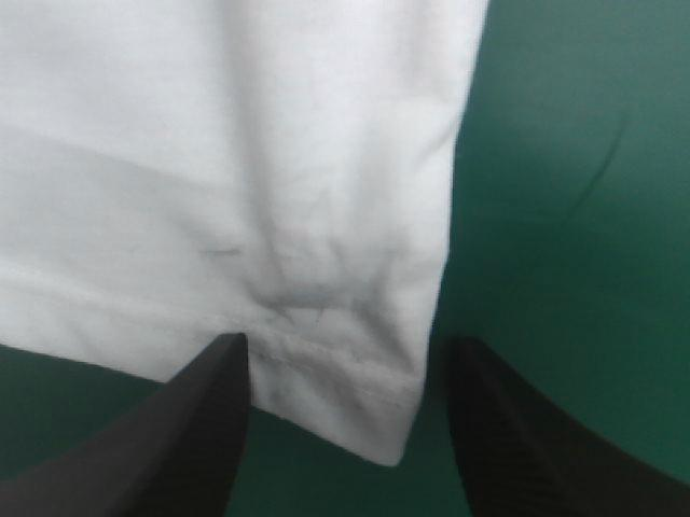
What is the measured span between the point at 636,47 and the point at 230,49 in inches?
2.68

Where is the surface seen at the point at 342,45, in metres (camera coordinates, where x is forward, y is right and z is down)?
(0.092, 0.000, -0.032)

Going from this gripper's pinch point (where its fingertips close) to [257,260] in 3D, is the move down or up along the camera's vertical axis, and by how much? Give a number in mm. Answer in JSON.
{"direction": "up", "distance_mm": 26}

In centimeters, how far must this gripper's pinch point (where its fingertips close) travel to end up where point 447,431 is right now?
3.1

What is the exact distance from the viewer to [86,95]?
10.1 cm

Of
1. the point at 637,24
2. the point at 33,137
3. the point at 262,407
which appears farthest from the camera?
the point at 262,407

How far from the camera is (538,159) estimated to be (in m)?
0.10

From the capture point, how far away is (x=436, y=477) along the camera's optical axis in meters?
0.14

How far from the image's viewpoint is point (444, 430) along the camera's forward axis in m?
0.13

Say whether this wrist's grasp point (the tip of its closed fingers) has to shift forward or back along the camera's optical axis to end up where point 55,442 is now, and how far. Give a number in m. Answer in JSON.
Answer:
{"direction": "forward", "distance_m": 0.026}

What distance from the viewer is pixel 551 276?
0.11 metres

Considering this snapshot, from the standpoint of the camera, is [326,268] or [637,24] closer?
[637,24]

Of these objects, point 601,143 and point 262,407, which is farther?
point 262,407

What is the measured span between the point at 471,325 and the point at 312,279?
0.119 feet

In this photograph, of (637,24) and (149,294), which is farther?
(149,294)

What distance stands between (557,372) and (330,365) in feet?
0.17

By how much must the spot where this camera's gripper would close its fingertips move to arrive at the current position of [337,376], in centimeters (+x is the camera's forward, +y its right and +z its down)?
(0.0, -0.3, 0.1)

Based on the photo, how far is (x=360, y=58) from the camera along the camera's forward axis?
0.09 metres

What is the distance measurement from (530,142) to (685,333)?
55 mm

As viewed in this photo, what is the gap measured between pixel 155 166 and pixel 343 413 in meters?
0.07

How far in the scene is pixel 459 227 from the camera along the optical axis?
106 millimetres

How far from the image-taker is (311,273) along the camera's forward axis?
11.3 centimetres

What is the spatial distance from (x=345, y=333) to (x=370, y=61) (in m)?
0.06

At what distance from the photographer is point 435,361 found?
0.12m

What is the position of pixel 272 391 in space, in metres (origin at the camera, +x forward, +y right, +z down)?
(0.130, -0.017, 0.038)

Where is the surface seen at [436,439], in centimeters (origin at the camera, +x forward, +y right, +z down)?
(13.3, 2.3, 5.1)

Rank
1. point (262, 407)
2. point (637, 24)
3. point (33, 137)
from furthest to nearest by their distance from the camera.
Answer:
1. point (262, 407)
2. point (33, 137)
3. point (637, 24)
